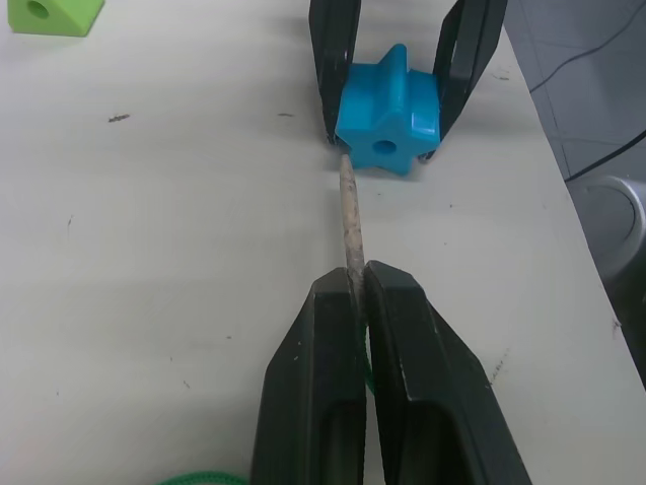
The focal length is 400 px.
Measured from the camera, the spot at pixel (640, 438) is 10.5 centimetres away.
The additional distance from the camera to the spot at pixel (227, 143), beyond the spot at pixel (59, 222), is 2.0 centimetres.
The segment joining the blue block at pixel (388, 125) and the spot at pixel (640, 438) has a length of 11.3 centimetres.
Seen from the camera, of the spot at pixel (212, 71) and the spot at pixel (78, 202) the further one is the spot at pixel (212, 71).
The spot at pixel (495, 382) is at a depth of 11.1 centimetres.
